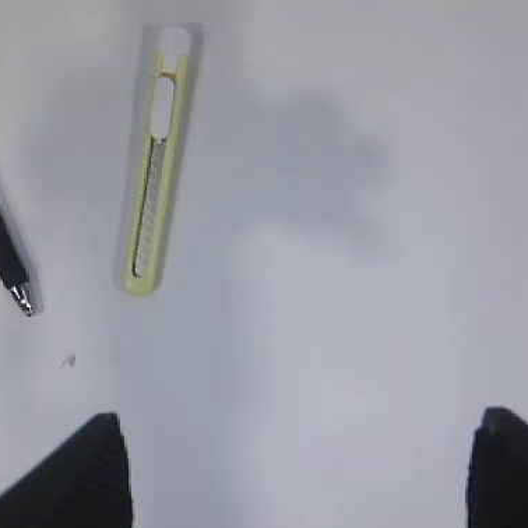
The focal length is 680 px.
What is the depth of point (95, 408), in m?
0.337
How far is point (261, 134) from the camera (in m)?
0.330
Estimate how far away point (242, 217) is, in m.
0.332
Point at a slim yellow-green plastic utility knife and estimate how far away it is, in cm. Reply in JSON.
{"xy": [164, 130], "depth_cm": 32.0}
